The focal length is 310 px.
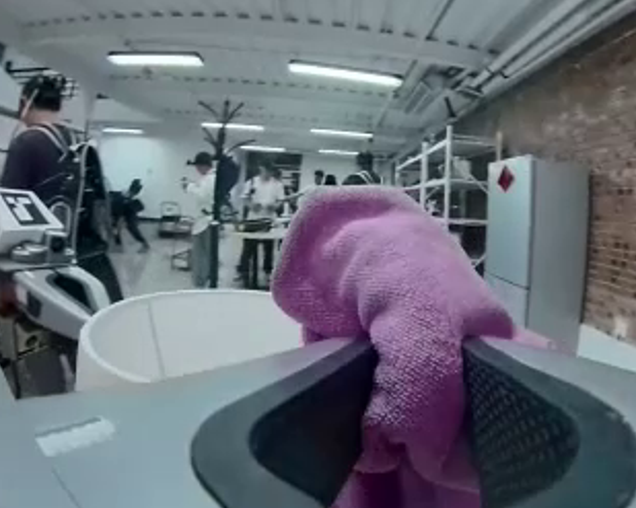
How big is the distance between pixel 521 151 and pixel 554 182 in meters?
1.097

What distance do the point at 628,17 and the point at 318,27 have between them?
2.657 metres

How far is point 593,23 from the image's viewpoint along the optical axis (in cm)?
111.6

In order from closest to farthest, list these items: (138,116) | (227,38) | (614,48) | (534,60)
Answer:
1. (614,48)
2. (534,60)
3. (227,38)
4. (138,116)

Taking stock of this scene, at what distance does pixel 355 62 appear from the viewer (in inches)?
127.17

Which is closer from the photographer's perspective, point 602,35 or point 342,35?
point 602,35

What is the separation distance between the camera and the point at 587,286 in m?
1.643

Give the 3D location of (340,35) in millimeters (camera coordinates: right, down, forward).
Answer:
(104, -2061, 2553)

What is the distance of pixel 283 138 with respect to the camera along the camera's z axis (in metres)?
5.182

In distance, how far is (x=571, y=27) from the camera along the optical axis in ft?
4.055

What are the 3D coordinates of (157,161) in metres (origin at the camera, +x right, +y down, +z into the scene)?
(-2.902, -1.497, 5.411)

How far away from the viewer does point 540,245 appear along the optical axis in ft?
5.190

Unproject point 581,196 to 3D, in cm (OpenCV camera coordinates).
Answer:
(169.2, -31.4, 152.4)

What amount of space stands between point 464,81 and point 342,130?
2.333 meters

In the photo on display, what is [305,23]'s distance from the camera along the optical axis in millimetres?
2555

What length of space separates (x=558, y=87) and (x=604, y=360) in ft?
7.031

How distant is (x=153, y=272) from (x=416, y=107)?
4102mm

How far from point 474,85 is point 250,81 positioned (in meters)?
3.339

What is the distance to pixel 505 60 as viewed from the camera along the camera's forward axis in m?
1.933

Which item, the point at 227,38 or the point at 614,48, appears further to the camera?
the point at 227,38

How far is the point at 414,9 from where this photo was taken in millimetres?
2029

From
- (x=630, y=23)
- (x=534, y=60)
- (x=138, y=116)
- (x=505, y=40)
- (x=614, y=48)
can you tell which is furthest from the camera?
(x=138, y=116)

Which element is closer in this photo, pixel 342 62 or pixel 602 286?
pixel 602 286
